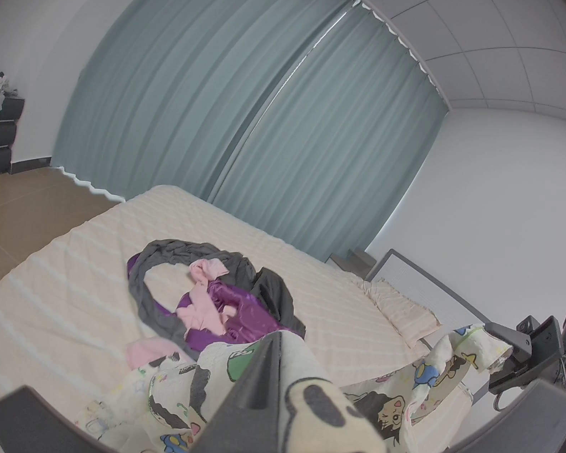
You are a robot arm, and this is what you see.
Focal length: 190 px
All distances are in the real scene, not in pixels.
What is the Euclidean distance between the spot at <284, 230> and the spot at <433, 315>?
141.5 cm
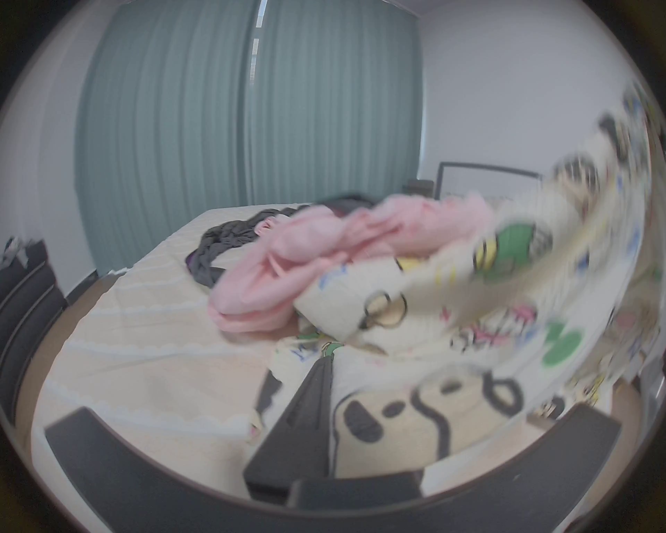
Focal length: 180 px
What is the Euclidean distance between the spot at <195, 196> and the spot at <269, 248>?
144.3 cm
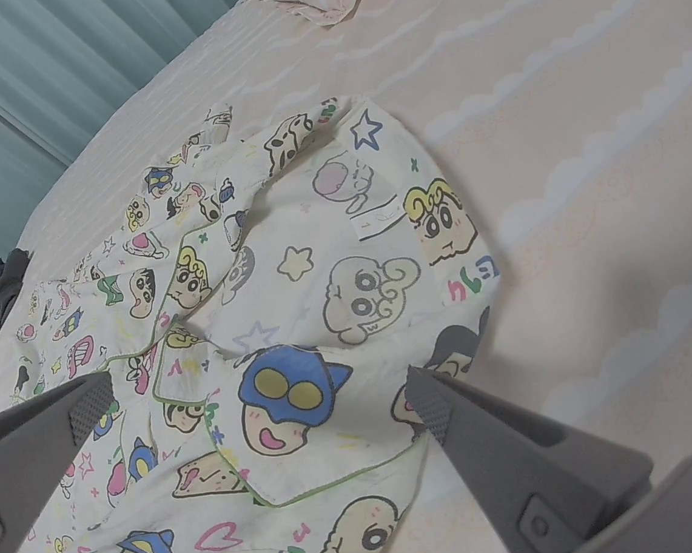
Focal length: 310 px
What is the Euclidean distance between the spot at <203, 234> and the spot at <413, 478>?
19.8 cm
